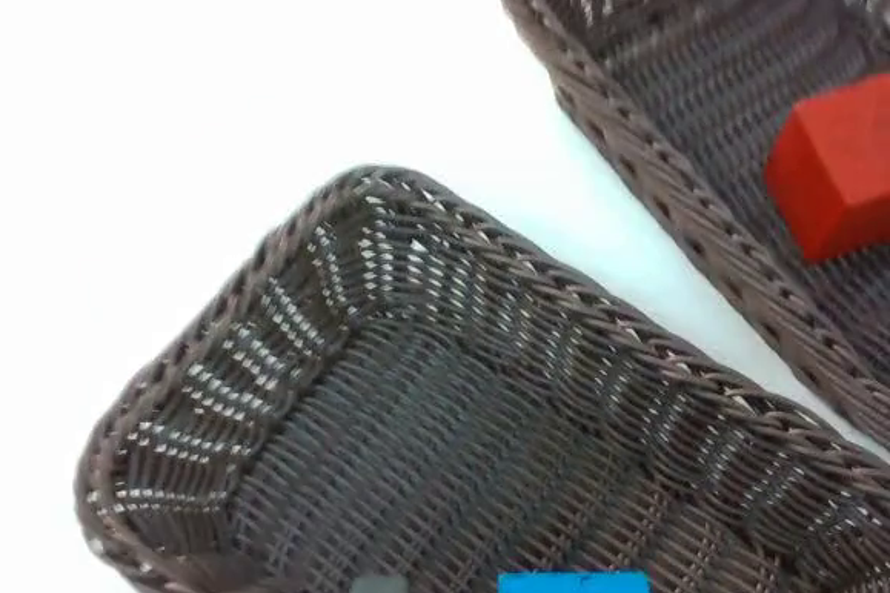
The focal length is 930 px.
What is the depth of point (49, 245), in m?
0.46
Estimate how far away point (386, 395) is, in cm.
40.2
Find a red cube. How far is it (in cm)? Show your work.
Location: (826, 172)
Edges: (827, 92), (827, 257)
Size in pixels = 257 - 92 = 165 px
True size ~ 6.7 cm
Depth = focal length * true size / size in pixels = 930 * 6.7 / 165 = 37.8 cm
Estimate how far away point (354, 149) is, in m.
0.47
